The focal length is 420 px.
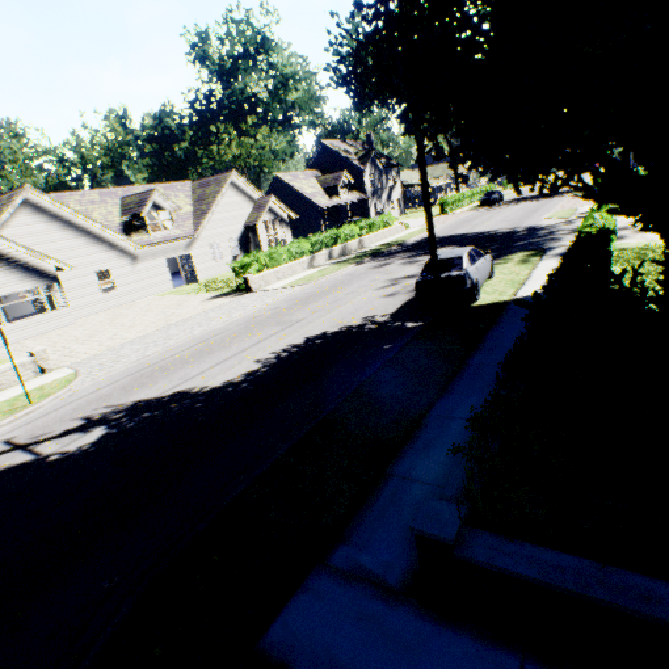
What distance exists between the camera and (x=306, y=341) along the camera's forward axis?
44.3 feet

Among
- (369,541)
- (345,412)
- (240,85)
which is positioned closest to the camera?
(369,541)

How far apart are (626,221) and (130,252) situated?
30.6 metres

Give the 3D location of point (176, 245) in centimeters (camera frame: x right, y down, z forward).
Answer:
(-1150, -652, 3089)

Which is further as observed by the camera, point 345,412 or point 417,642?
point 345,412

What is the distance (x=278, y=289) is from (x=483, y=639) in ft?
65.4

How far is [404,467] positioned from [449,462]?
0.68 metres

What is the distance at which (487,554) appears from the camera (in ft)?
13.1

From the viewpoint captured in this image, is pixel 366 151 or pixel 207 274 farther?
pixel 366 151

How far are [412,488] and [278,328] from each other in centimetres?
1030

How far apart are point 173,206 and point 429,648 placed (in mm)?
31426

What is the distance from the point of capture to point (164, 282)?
30.3m

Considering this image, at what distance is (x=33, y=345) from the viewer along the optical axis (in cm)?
2105

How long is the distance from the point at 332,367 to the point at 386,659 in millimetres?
7385

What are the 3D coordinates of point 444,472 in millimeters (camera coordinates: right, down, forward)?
(1621, 2024, 6224)

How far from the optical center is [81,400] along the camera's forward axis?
40.5 ft

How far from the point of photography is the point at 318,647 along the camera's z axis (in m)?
4.26

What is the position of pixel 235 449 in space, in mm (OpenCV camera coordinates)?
(-1875, 2178, 8240)

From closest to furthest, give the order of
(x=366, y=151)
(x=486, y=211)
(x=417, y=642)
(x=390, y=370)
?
(x=417, y=642), (x=390, y=370), (x=486, y=211), (x=366, y=151)

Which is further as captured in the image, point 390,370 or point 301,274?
point 301,274

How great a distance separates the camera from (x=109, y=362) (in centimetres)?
1543

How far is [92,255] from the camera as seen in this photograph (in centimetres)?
2628

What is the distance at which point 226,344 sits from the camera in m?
14.9
